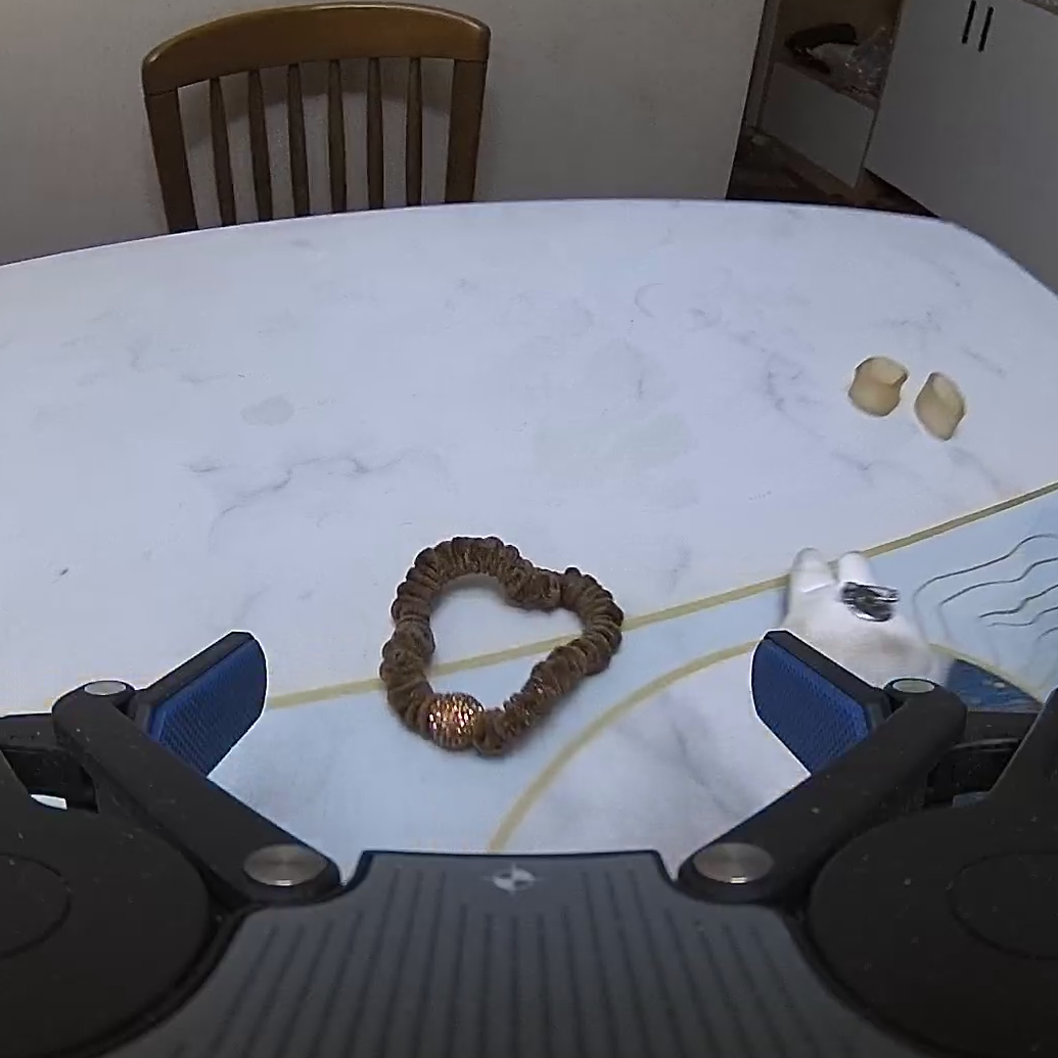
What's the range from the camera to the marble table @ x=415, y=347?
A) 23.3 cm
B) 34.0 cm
B

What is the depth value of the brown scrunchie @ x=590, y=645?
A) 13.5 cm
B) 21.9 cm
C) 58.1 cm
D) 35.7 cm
B

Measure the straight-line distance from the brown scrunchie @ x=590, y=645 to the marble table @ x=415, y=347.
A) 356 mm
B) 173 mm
B

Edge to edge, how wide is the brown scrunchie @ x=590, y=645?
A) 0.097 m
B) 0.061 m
B

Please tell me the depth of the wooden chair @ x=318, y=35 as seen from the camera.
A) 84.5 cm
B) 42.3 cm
A

